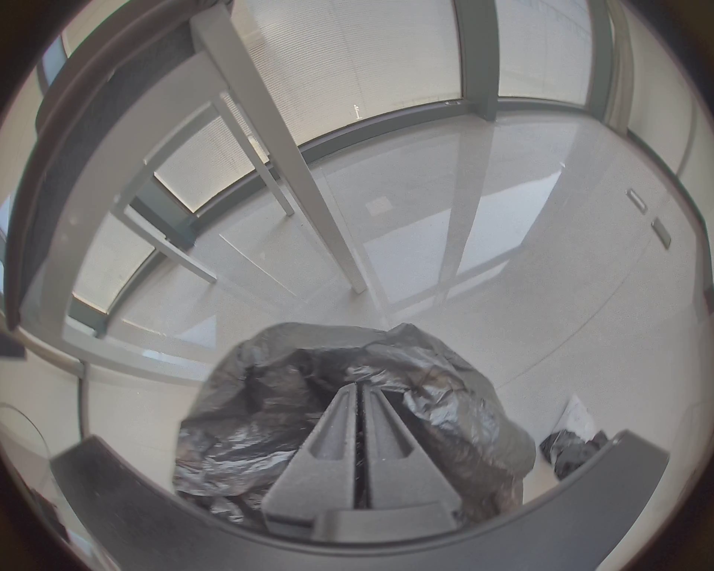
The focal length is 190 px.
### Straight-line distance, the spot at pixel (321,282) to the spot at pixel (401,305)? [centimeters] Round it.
roughly 18 centimeters

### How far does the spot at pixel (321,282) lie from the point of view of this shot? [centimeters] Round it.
Approximately 42 centimeters.

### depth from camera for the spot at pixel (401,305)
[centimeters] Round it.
Roughly 35 centimeters.

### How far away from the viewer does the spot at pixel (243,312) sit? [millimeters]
That's 444 millimeters.

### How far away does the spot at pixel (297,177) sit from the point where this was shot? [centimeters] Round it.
The depth is 16 centimeters.

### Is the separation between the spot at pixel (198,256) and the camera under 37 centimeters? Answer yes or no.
no

